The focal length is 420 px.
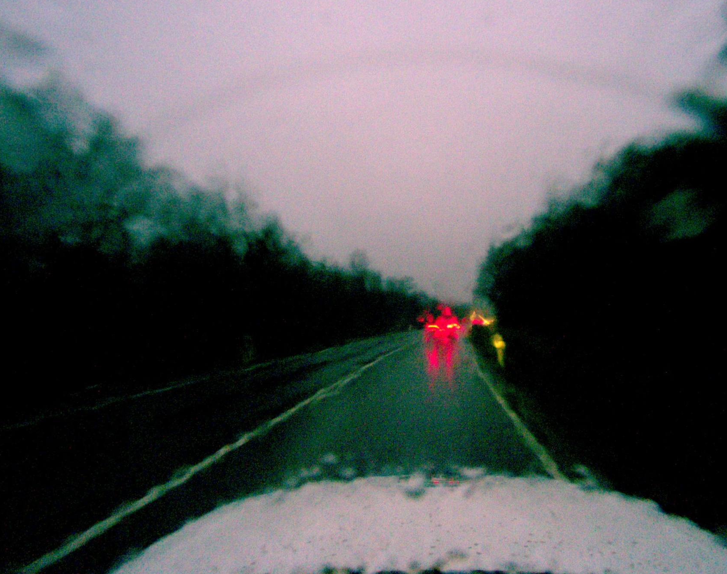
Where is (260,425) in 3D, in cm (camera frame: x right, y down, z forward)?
(-145, 198, 617)

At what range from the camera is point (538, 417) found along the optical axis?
6.39m

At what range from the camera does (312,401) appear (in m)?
8.19

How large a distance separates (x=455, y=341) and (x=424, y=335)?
2.25 metres

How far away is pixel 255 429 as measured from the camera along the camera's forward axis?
236 inches

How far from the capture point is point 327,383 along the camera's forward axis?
9.59m

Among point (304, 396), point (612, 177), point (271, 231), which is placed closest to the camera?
point (612, 177)

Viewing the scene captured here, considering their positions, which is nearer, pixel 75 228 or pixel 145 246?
pixel 75 228

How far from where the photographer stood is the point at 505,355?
14054 millimetres

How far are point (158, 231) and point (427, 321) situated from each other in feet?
63.5

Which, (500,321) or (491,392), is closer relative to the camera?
(491,392)

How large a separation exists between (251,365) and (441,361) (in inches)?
653

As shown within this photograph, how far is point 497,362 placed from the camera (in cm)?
1390

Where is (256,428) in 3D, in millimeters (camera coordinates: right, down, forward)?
(-1485, 1966, 6045)

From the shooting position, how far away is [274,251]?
111 ft

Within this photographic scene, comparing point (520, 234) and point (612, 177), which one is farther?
point (520, 234)

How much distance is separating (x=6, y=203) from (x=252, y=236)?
20.5 meters

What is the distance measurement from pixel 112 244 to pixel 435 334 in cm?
2058

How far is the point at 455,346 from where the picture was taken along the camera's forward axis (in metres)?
29.1

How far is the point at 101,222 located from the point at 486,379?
1876 centimetres

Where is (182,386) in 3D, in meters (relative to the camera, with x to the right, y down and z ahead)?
(-4.38, 2.42, 10.89)

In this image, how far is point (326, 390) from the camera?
9.27 m

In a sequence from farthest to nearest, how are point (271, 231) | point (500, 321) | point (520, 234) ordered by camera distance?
point (271, 231) → point (520, 234) → point (500, 321)
